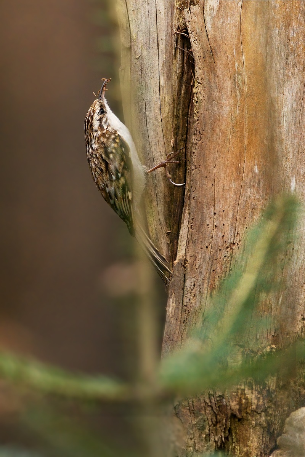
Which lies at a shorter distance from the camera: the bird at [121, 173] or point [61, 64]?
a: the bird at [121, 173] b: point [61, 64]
a
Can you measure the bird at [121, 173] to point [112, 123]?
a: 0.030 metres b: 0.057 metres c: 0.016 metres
a
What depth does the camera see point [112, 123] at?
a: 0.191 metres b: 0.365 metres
b
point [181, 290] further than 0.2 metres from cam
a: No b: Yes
b
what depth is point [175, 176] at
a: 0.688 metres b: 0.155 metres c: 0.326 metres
c
